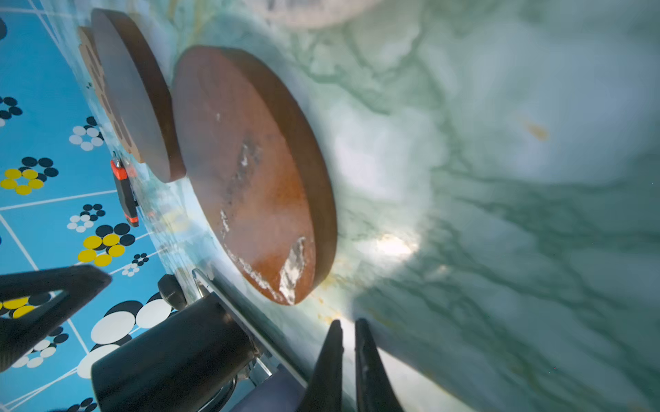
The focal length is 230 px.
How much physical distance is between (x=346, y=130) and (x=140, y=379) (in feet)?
0.785

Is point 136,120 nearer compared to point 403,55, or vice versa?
point 403,55

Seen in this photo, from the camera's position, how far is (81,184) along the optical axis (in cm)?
48.8

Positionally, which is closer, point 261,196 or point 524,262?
point 524,262

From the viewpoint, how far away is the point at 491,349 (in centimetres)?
6.0

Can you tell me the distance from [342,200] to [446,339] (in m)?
0.050

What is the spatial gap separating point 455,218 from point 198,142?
115mm

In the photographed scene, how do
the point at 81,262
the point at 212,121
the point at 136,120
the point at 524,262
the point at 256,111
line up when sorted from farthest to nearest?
the point at 81,262 > the point at 136,120 > the point at 212,121 > the point at 256,111 > the point at 524,262

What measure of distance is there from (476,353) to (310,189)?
0.211ft

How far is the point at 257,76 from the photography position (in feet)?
0.234

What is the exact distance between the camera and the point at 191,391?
190 mm

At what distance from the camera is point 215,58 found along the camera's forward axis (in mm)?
74

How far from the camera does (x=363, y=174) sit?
67 millimetres

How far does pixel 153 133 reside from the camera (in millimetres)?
156

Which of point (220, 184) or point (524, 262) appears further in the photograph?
point (220, 184)

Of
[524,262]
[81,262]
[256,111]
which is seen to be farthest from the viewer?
[81,262]

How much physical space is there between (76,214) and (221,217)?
629 millimetres

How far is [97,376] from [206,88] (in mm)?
225

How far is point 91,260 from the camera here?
0.523m

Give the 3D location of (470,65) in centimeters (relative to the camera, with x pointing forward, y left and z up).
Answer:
(4.2, -2.2, 2.3)

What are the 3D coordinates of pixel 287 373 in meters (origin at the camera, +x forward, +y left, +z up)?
(0.169, 0.045, -0.120)

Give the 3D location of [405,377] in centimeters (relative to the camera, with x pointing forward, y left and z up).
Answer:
(8.8, -2.2, -6.4)

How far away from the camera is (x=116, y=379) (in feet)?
0.555
